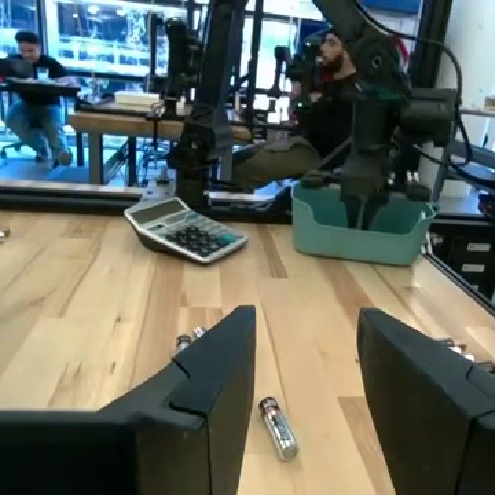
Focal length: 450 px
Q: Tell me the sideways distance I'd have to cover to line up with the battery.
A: left: 6 millimetres
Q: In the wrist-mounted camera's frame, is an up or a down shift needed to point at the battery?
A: down
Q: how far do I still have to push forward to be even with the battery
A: 154 millimetres
